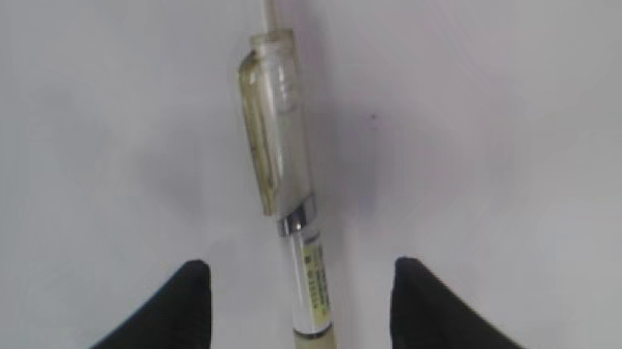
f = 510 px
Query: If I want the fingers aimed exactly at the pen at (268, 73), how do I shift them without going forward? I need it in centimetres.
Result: 0.8 to the left; 4.9 up
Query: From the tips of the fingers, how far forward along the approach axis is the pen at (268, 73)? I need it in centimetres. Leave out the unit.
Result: 2.2
